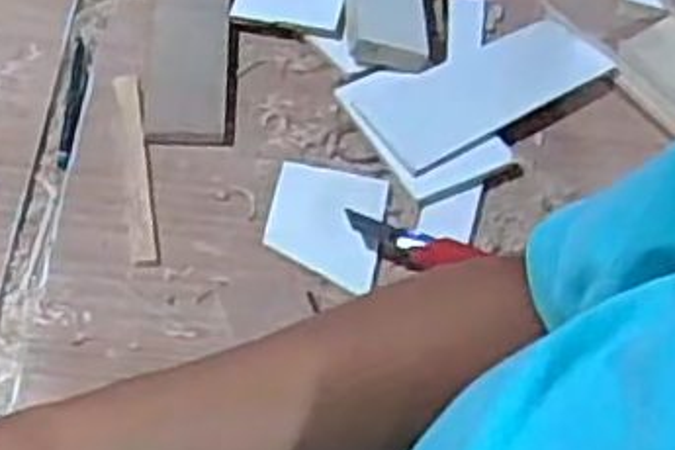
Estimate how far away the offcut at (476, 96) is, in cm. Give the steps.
Endpoints: (366, 135), (598, 48)
Real span ≈ 16.4 cm
Span in the image = √((598 − 366)² + (135 − 48)²) = 248 px
Focal length ≈ 1170 px
Depth = focal length × real span ÷ span in the image = 1170 × 16.4 ÷ 248 = 77.4 cm
